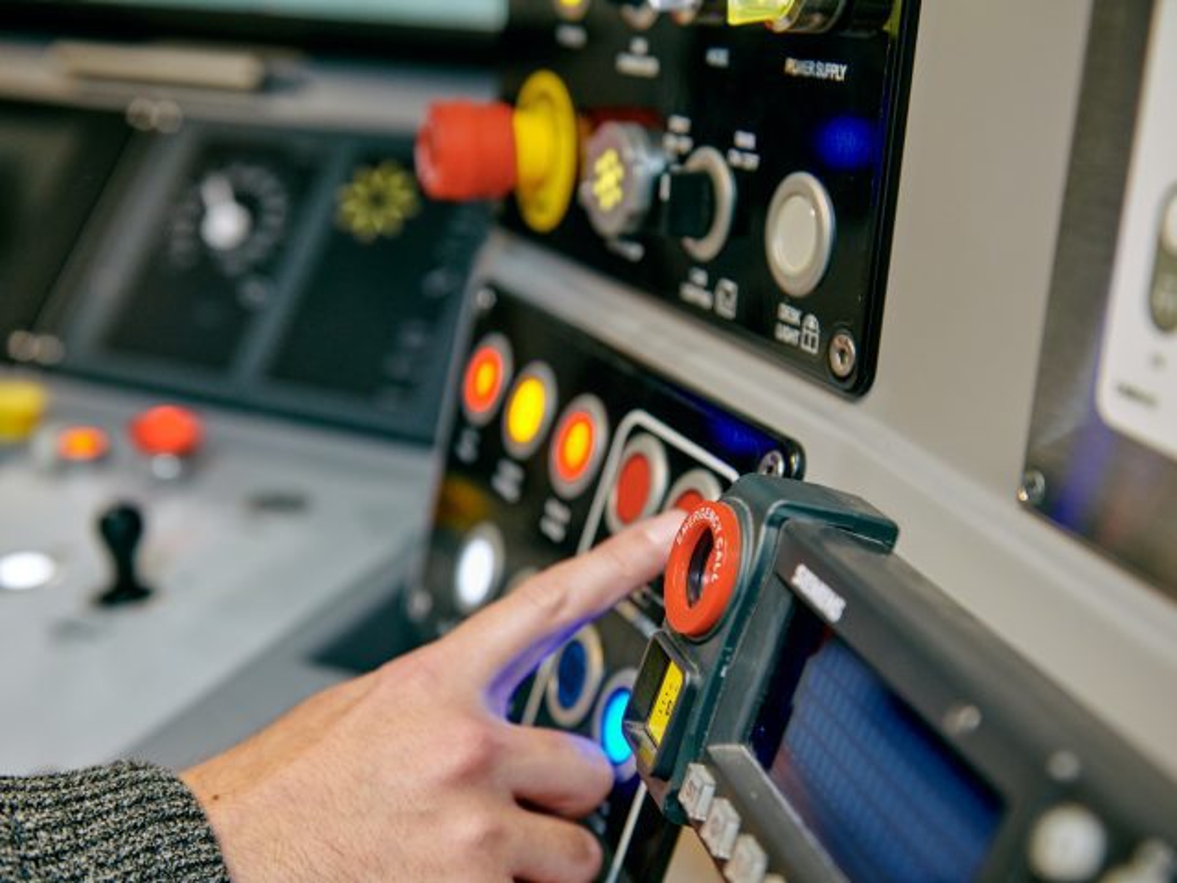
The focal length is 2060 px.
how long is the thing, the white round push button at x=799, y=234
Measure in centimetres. 3.5 cm
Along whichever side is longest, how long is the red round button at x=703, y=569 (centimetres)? 3.6 cm
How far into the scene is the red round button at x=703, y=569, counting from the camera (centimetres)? 55.1 cm
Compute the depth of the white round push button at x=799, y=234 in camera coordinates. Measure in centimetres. 58.1 cm
